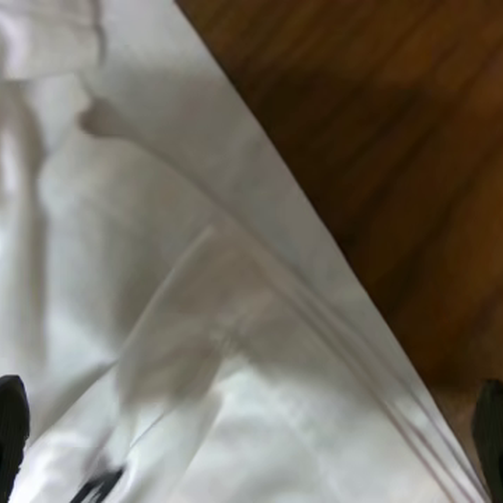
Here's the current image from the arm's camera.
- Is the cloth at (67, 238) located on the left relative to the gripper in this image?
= yep
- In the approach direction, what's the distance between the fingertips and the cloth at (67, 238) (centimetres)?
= 7.1
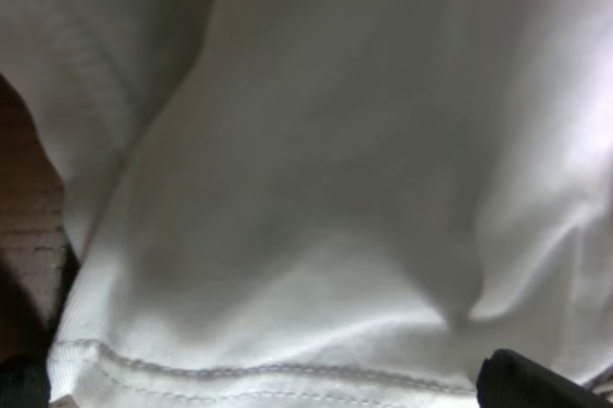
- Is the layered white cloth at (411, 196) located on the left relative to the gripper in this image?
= nope
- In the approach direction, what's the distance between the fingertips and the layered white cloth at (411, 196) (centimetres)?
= 1.7
